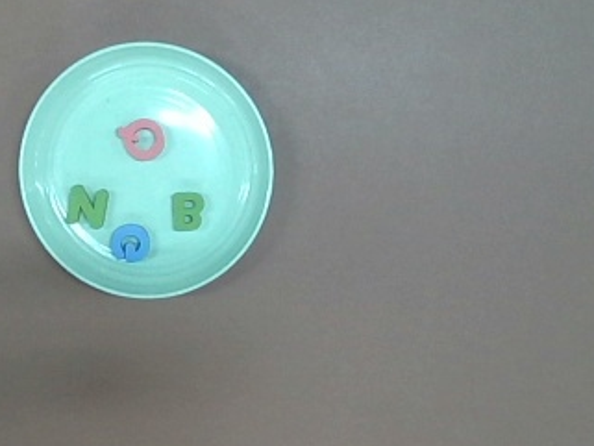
Find the depth of point (65,100).
Answer: 21.7 inches
I'd like to know the distance between point (169,154) and point (65,100).
Answer: 3.6 inches
what depth is point (84,67) at
Answer: 21.3 inches
Could you estimate how far point (132,363) is from the camera?
Answer: 23.2 inches
what is distance of point (443,150) to the camera
Answer: 23.8 inches
Between point (428,95) and point (265,54), what's the distance?
Answer: 5.2 inches
Please tell me the depth of point (169,154) as seen from the camera.
Answer: 22.6 inches
